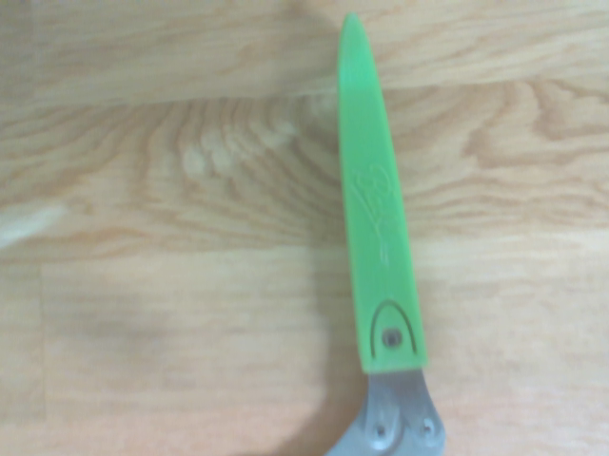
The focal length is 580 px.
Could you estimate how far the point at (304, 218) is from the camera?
190 mm.
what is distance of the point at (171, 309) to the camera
187 mm.
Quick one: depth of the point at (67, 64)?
193 mm.
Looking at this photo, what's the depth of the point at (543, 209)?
191 mm.
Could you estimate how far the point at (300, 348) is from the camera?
186 mm.
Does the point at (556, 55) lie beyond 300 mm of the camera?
No.
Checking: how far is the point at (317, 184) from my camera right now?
191 mm.
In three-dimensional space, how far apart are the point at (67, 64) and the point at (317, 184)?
92 mm.
